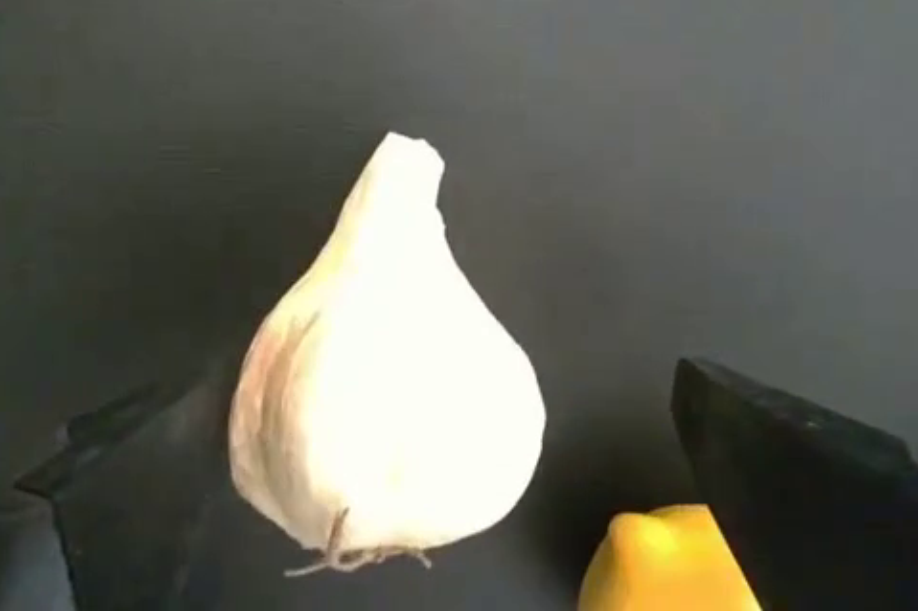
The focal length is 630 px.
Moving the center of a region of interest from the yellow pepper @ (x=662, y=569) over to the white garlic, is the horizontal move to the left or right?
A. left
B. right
A
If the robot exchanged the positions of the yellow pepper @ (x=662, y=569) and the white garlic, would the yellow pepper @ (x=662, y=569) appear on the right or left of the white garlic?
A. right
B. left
B
